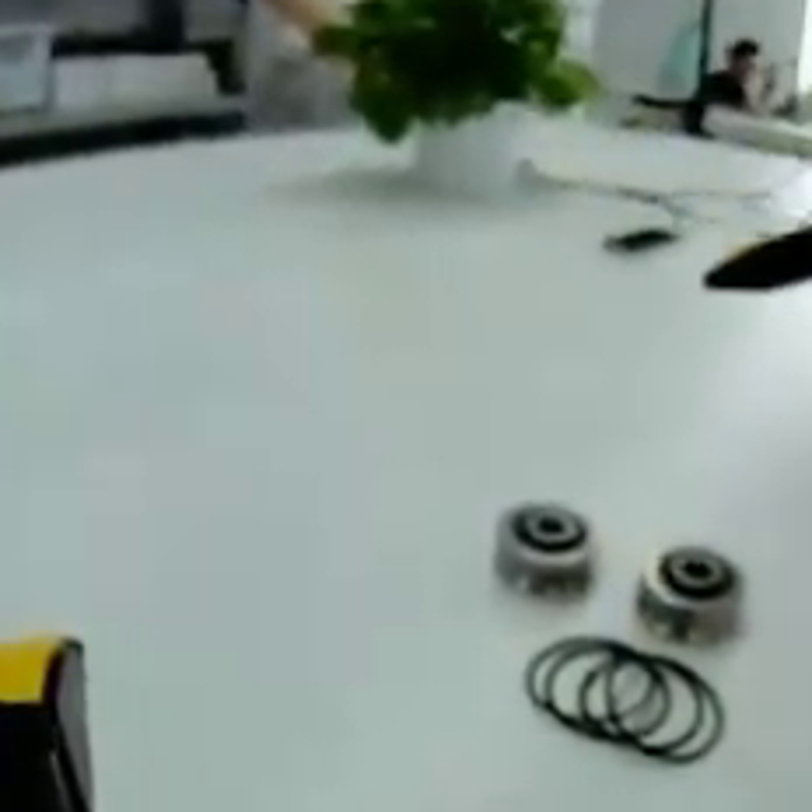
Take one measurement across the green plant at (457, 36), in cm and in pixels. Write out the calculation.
Actual size ≈ 28.8 cm
Edge pixels: (336, 58), (560, 19)
Size in pixels = √((560 − 336)² + (58 − 19)²) = 227 px
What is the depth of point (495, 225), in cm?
82.1
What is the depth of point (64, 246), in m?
0.623
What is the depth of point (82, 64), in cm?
214.9
